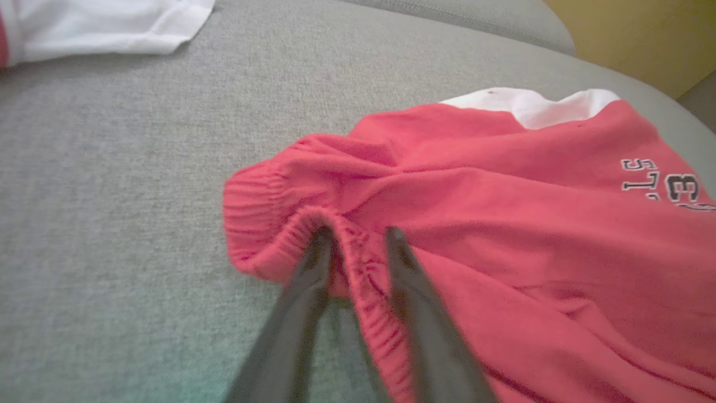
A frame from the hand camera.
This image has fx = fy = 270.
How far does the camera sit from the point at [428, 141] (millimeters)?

132 mm

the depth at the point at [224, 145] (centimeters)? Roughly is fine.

12 cm

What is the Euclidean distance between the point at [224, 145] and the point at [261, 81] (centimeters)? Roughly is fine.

5 cm

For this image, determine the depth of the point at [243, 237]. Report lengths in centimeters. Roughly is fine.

9 cm

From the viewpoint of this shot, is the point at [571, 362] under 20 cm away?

Yes

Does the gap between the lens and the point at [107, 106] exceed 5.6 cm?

Yes

